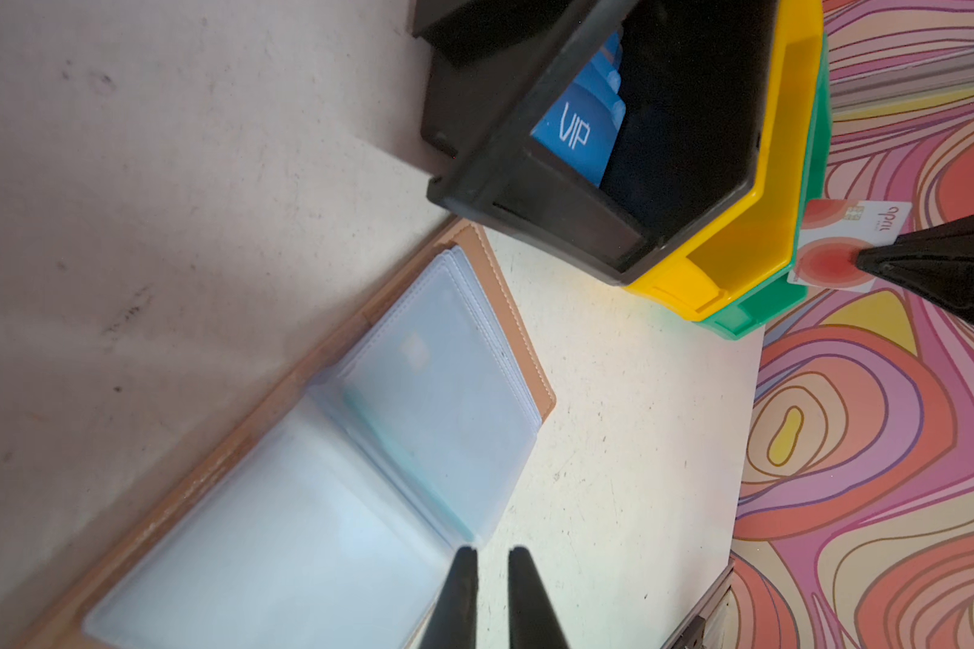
### Looking at the image, is the pale card seen at <838, 236> situated on the gripper's left or right? Reply in plain English.
To reach the pale card seen at <838, 236>, the hand has to go right.

### The blue VIP card seen at <577, 131> sits on which side of the fingers, left or right? Reply in plain English.
Aligning the TCP with the blue VIP card seen at <577, 131> requires a shift to the right.

### Still short of the pale card seen at <838, 236> after the jaws advance 14cm straight ahead? True or false?
True

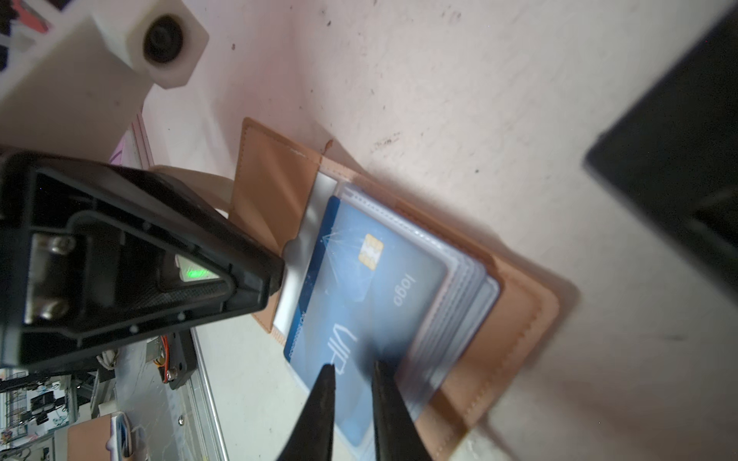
### Looking at the image, is the tan card holder seen at <511, 319> situated on the gripper's left or right? Reply in plain English.
To reach the tan card holder seen at <511, 319>, the hand has to go right.

### Still short of the blue credit card seen at <359, 287> after the jaws advance 0.8cm straight ahead? True or false?
True

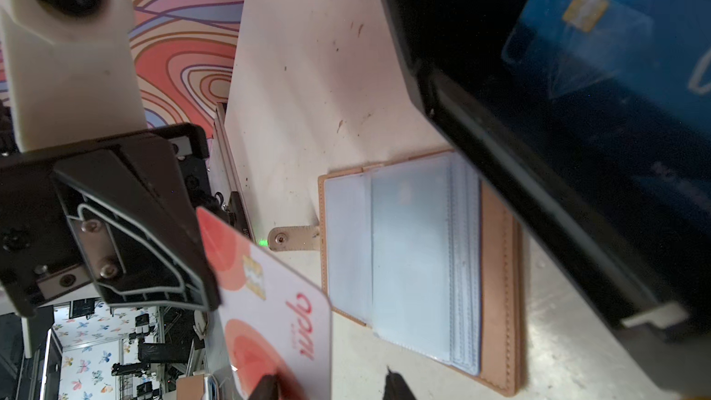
### Looking at the image, is the red circle seen at <254, 353> situated on the gripper's left or right? Reply in plain English.
To reach the red circle seen at <254, 353>, the hand has to go left.

### Still short of the blue VIP card seen at <669, 84> after the jaws advance 1.3cm straight ahead? True or false?
True

